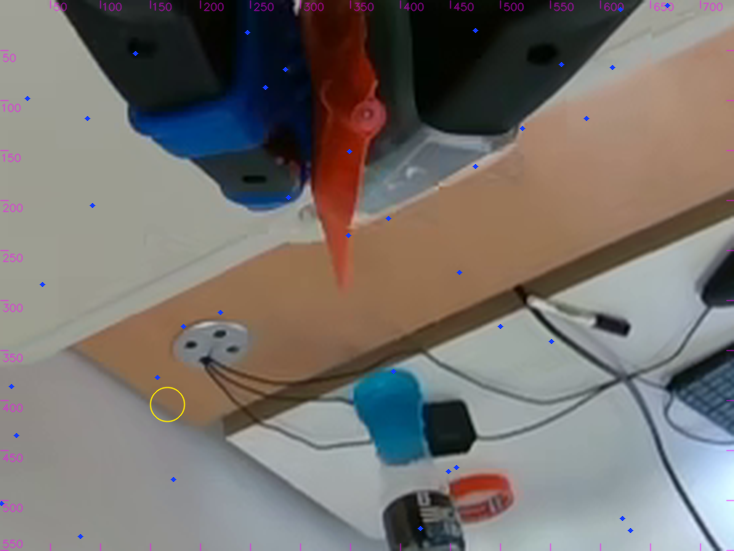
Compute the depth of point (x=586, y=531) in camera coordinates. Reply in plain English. I'd estimate 149.2 centimeters.
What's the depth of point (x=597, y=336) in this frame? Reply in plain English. 109.9 centimeters.
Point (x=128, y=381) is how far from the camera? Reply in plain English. It's 100.7 centimeters away.
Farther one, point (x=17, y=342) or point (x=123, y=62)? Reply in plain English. Point (x=17, y=342) is the farther one.
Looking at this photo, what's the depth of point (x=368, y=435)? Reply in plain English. 116.2 centimeters, roughly.
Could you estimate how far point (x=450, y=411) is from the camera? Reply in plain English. Close to 113.1 centimeters.
